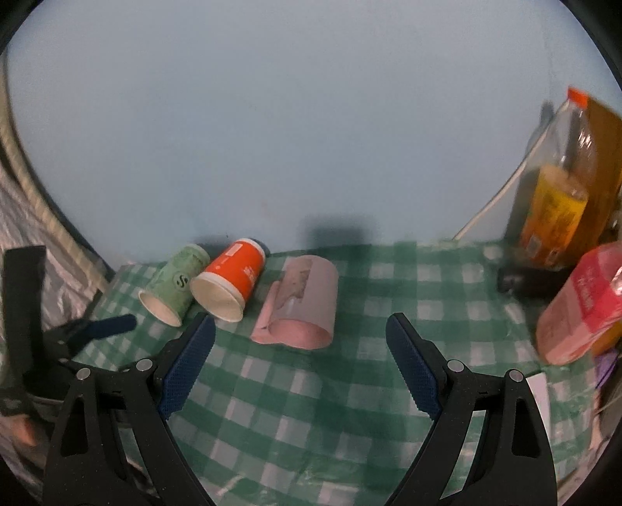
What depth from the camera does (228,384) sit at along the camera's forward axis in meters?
0.260

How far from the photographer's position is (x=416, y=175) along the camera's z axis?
26.2cm

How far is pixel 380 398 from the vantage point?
20.9 centimetres

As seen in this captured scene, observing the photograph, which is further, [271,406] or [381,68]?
[271,406]

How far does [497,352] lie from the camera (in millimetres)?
191

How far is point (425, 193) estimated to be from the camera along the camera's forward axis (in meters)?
0.277

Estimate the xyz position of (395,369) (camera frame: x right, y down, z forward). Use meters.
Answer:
(0.102, 0.127, 0.226)

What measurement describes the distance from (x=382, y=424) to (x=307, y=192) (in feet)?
0.960

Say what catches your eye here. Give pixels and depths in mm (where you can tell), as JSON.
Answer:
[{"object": "handle", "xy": [266, 315]}, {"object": "pink bottle", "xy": [579, 304]}, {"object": "orange paper cup", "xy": [233, 278], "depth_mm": 300}, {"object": "green paper cup", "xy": [175, 282], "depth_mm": 328}, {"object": "orange-drink bottle", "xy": [552, 202]}]

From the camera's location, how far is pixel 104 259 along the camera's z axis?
57.3cm

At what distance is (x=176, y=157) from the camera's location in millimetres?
296

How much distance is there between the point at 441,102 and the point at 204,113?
0.912ft

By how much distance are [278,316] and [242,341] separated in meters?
0.103

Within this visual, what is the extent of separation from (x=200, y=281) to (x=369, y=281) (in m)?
0.235

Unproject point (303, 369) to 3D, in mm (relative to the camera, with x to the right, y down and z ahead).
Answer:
(2, 135, 256)

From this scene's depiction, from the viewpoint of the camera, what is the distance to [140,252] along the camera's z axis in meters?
0.495

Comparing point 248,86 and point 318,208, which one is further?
point 318,208

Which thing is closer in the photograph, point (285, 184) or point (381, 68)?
point (381, 68)
